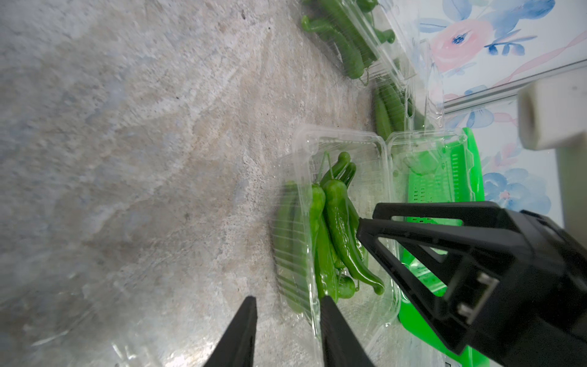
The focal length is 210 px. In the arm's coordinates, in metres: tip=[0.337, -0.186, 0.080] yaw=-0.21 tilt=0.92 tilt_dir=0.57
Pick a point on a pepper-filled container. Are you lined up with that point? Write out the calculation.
Pepper-filled container: pixel (370, 310)
Going straight down, the gripper lands at: (224, 273)
Gap right in the picture ≈ 0.213 m
Gap up in the picture ≈ -0.083 m
Picture right, in the arm's axes = (cos(yaw), sin(yaw)) = (cos(-0.21), sin(-0.21)) = (0.978, -0.208)
Picture up, in the arm's axes = (-sin(yaw), cos(yaw)) = (0.208, 0.978)
Move = gap right × picture right + gap up × picture up = 0.213 × (0.978, -0.208) + (-0.083) × (0.208, 0.978) = (0.191, -0.125) m
Target = tip + move = (0.337, -0.186) + (0.191, -0.125) = (0.528, -0.311) m
Length of the move = √(0.191² + (-0.125)²) = 0.228 m
Lined up (within 0.02 m)? 0.228 ≥ 0.02, so no
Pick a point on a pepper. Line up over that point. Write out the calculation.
Pepper: pixel (335, 189)
Going straight down, the gripper lands at: (224, 273)
Gap right in the picture ≈ 0.076 m
Gap up in the picture ≈ 0.057 m
Picture right, in the arm's axes = (cos(yaw), sin(yaw)) = (cos(-0.21), sin(-0.21)) = (0.978, -0.208)
Picture up, in the arm's axes = (-sin(yaw), cos(yaw)) = (0.208, 0.978)
Move = gap right × picture right + gap up × picture up = 0.076 × (0.978, -0.208) + 0.057 × (0.208, 0.978) = (0.086, 0.040) m
Target = tip + move = (0.337, -0.186) + (0.086, 0.040) = (0.423, -0.146) m
Length of the move = √(0.086² + 0.040²) = 0.095 m
Lined up before moving (within 0.02 m)? 0.095 ≥ 0.02, so no
